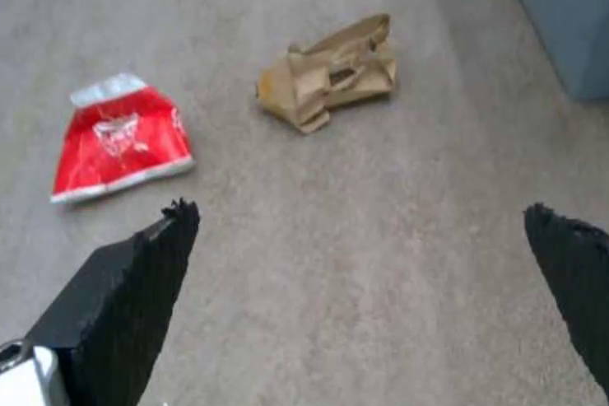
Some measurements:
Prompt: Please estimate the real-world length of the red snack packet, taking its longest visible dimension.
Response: Probably 14cm.

